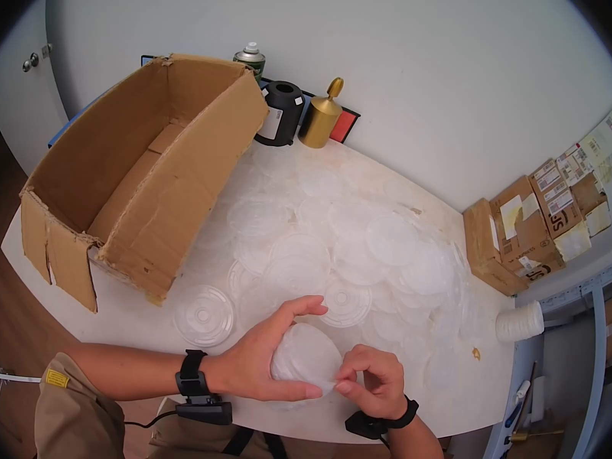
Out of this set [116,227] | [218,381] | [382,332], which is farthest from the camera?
[382,332]

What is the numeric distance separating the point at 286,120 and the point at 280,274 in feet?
0.96

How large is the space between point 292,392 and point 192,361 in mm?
121

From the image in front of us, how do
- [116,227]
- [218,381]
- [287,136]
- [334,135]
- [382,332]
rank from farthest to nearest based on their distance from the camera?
[334,135] > [287,136] > [382,332] > [218,381] > [116,227]

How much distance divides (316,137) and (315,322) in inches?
14.86

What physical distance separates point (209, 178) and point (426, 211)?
501mm

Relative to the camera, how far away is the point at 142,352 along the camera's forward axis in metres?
0.20

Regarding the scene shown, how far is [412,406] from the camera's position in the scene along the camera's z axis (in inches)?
9.10

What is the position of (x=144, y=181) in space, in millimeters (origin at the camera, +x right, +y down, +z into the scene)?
(-142, -45, 170)

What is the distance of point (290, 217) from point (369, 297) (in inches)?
6.38

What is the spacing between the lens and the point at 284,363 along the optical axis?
0.21 metres

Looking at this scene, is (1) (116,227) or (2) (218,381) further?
(2) (218,381)

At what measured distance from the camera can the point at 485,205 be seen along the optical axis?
50.9cm

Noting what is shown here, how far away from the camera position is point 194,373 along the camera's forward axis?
7.91 inches

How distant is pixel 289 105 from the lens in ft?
1.28

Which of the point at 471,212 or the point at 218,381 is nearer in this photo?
the point at 218,381

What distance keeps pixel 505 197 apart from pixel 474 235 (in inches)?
5.87

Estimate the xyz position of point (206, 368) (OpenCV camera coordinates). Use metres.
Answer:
(-0.112, 0.154, 0.213)

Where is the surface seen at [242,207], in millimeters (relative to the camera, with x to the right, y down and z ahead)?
(-93, -33, 337)

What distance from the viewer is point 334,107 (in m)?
0.43

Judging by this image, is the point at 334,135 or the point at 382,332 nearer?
the point at 382,332

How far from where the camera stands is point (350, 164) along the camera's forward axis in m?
0.52

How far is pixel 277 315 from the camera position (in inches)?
9.63
